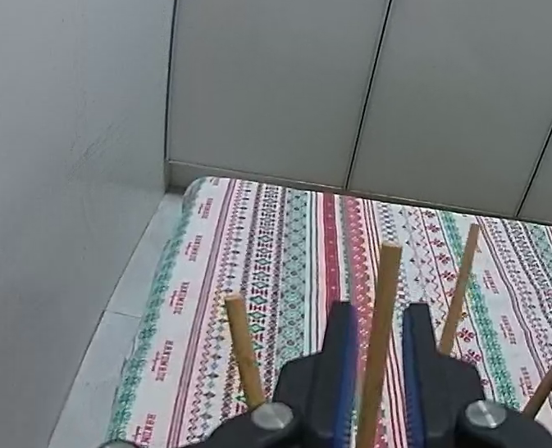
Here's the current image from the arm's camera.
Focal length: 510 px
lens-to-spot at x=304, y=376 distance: 9.5cm
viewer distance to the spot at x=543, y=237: 58.5cm
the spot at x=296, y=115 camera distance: 97.9cm
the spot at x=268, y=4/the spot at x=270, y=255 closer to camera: The spot at x=270, y=255
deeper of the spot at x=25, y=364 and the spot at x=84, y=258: The spot at x=84, y=258
